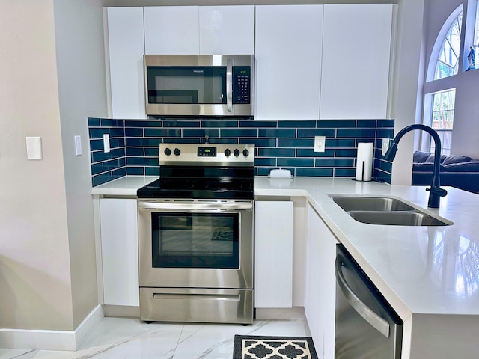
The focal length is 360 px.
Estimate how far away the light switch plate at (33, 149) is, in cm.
190.8
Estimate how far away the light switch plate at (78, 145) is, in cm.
207.0
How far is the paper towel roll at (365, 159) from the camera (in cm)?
250.2
